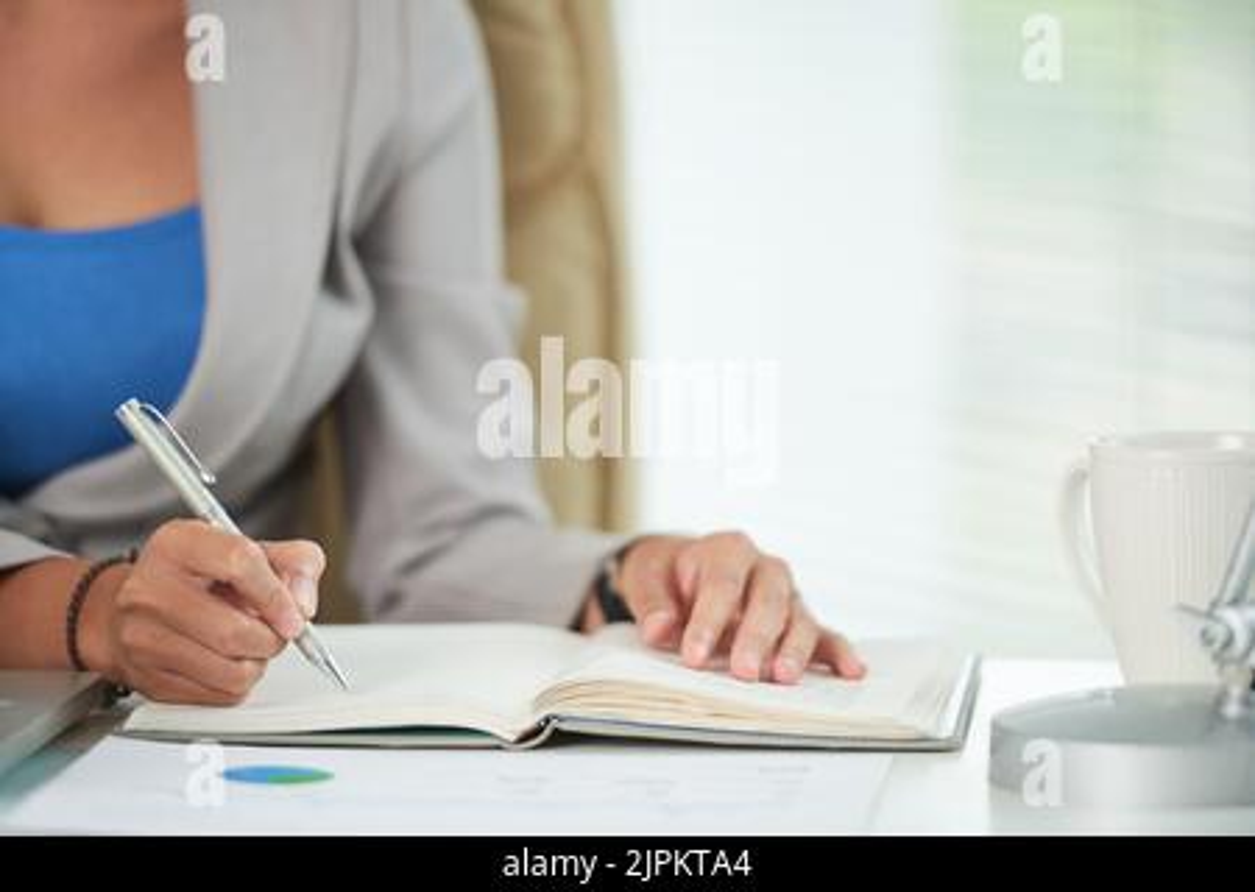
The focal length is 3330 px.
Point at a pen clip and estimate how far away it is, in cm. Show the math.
Position in the image: (177, 441)
Endpoints: (143, 402), (213, 483)
Size in the image = √((213 - 143)² + (483 - 402)²) = 107 px
True size ≈ 4.5 cm
Depth = focal length · true size / size in the image = 3330 · 4.5 / 107 = 140.0 cm
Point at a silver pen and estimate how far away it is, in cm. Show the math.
Position in the image: (204, 500)
Endpoints: (129, 400), (347, 689)
Size in the image = √((347 - 129)² + (689 - 400)²) = 362 px
True size ≈ 15.1 cm
Depth = focal length · true size / size in the image = 3330 · 15.1 / 362 = 138.9 cm
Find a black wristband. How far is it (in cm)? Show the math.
Position in the image: (82, 600)
Endpoints: (71, 664), (107, 558)
Size in the image = √((107 - 71)² + (664 - 558)²) = 112 px
True size ≈ 5.1 cm
Depth = focal length · true size / size in the image = 3330 · 5.1 / 112 = 151.6 cm
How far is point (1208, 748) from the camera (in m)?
1.229
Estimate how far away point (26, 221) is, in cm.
181.7
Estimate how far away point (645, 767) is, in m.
1.295
